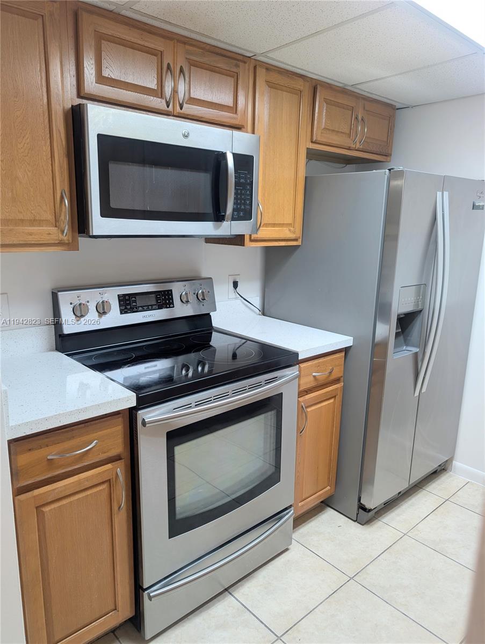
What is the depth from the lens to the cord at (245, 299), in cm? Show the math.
Edges: (233, 280), (260, 314)
Real span across the view ~ 24.5 cm
Span in the image = sqrt((260 - 233)**2 + (314 - 280)**2) = 43 px
Focal length ~ 450 px
Depth = focal length * real span / span in the image = 450 * 24.5 / 43 = 256.4 cm
